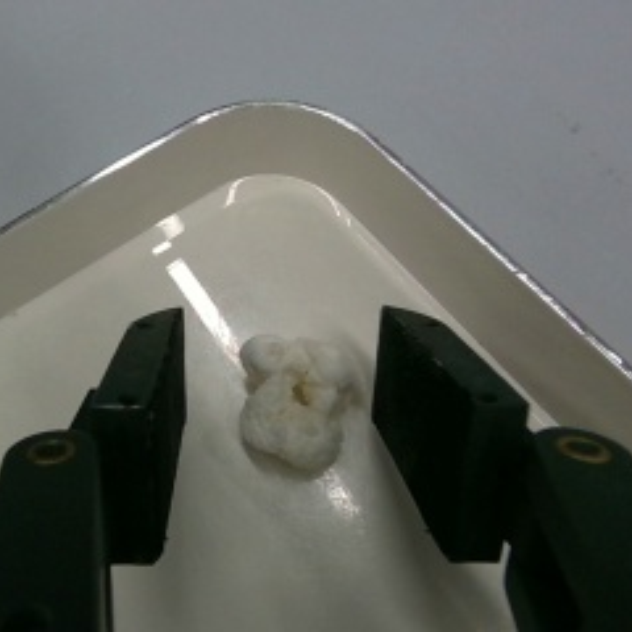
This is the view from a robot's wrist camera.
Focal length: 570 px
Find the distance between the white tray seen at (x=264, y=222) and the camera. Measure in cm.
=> 13.9
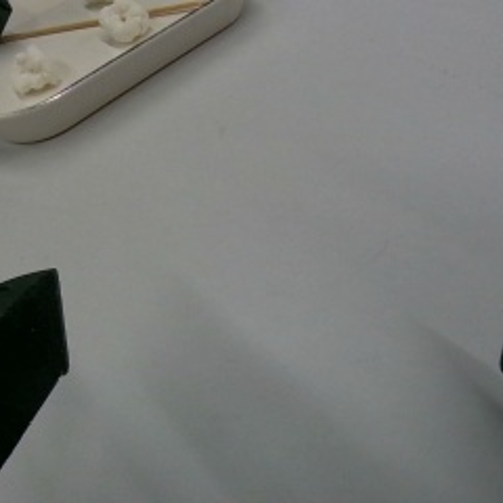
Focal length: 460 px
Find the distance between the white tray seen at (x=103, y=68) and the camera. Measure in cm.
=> 17.5
